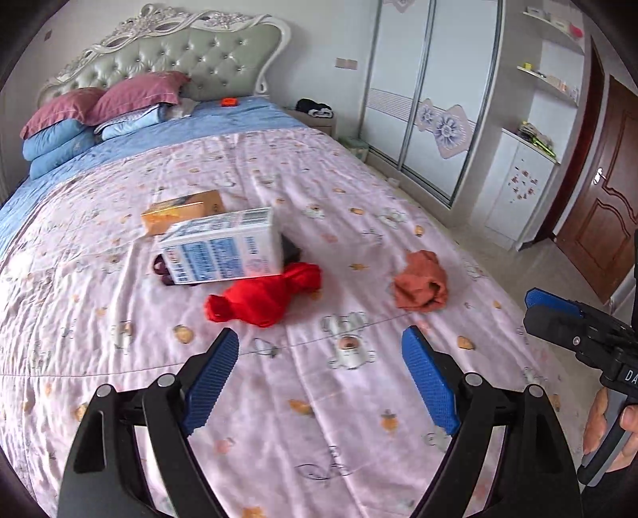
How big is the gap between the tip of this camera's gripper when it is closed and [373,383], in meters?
0.090

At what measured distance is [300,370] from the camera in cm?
18.6

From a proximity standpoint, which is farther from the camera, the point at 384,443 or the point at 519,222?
the point at 519,222

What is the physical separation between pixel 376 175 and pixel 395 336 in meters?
0.402

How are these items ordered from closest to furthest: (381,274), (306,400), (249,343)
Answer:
(306,400) → (249,343) → (381,274)

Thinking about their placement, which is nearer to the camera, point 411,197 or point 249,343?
point 249,343

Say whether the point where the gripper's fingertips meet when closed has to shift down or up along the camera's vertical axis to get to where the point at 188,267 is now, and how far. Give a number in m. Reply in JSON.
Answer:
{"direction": "up", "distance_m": 0.033}

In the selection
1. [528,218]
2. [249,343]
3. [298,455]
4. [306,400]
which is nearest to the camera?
[298,455]

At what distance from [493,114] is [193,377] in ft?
5.112

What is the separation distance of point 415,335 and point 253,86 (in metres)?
1.895

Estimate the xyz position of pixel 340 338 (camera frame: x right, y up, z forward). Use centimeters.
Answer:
(1.8, -6.3, 21.1)

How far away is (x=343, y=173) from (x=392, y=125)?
154.6 centimetres

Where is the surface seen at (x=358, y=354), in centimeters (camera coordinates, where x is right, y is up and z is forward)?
(3.3, -7.5, 20.0)

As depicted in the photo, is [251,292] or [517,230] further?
[517,230]

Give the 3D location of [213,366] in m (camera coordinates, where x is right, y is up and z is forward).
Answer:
(-0.041, -0.038, 0.082)

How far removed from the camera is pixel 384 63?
55.96 inches

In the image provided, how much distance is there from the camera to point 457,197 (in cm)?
128.1

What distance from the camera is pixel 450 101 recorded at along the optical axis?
1099 millimetres

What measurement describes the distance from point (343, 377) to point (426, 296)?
4.43 inches

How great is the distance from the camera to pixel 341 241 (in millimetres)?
310

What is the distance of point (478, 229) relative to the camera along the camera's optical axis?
1.395 meters

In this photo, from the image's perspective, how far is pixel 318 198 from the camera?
38.8 centimetres

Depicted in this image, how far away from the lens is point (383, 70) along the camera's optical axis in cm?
146.9

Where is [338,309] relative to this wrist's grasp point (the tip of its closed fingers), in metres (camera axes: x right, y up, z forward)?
(0.017, -0.006, 0.102)

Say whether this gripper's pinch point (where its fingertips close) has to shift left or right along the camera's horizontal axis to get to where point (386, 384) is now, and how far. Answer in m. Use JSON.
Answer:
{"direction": "right", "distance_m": 0.055}

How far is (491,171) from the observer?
1.169 meters
